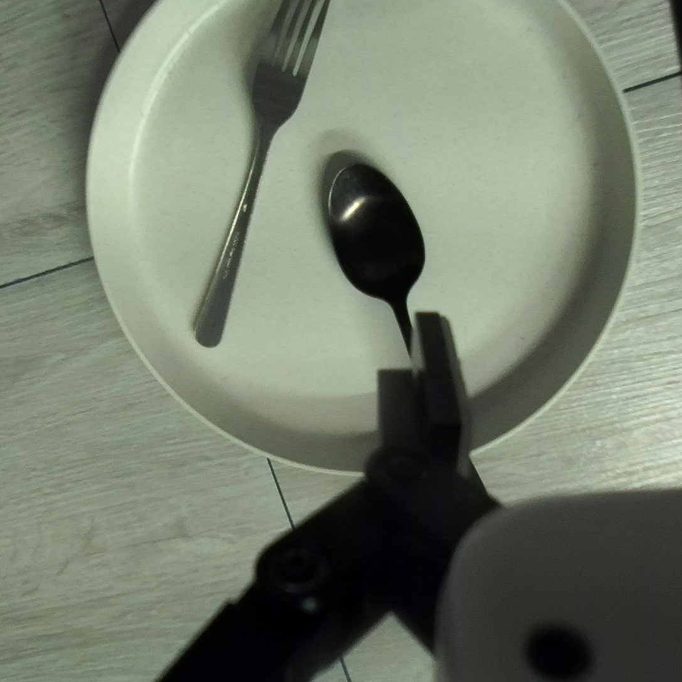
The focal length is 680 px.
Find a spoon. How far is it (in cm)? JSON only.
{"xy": [369, 216], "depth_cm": 31.9}
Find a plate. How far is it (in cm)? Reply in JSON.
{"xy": [462, 88], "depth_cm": 30.9}
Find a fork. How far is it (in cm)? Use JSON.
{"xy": [290, 41], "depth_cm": 30.3}
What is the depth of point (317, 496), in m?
0.377
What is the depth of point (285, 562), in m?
0.099
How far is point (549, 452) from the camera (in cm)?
35.3
